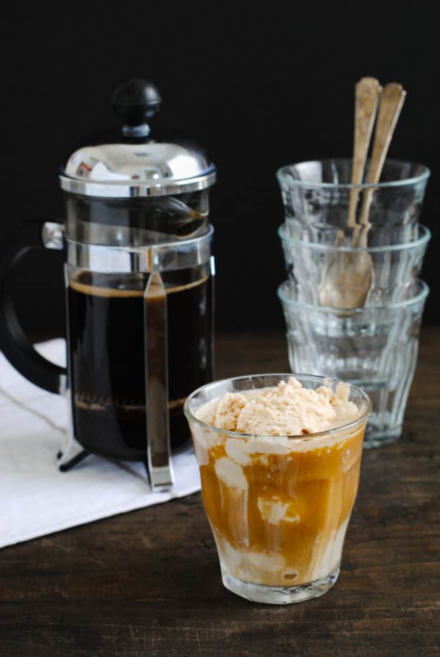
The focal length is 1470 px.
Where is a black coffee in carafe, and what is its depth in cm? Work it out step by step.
Pixel: (124, 356)
Endpoints: (101, 453), (165, 273)
Size in the image = √((165 - 101)² + (453 - 273)²) = 191 px
Actual size ≈ 9.9 cm
Depth = focal length × actual size / size in the image = 1470 × 9.9 / 191 = 76.2 cm
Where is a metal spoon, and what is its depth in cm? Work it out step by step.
Pixel: (350, 265)
Endpoints: (342, 307), (370, 77)
Size in the image = √((370 - 342)² + (307 - 77)²) = 232 px
Actual size ≈ 12.7 cm
Depth = focal length × actual size / size in the image = 1470 × 12.7 / 232 = 80.5 cm
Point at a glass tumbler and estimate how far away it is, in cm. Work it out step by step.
Pixel: (278, 496)
Endpoints: (264, 374), (290, 600)
Size in the image = √((290 - 264)² + (600 - 374)²) = 227 px
Actual size ≈ 10.2 cm
Depth = focal length × actual size / size in the image = 1470 × 10.2 / 227 = 66.1 cm
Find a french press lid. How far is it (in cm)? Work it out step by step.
Pixel: (136, 155)
Endpoints: (68, 160), (203, 152)
Size in the image = √((203 - 68)² + (160 - 152)²) = 135 px
Actual size ≈ 6.7 cm
Depth = focal length × actual size / size in the image = 1470 × 6.7 / 135 = 73.0 cm
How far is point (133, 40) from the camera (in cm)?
99.3
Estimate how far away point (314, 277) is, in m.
0.815
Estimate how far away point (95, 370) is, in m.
0.763
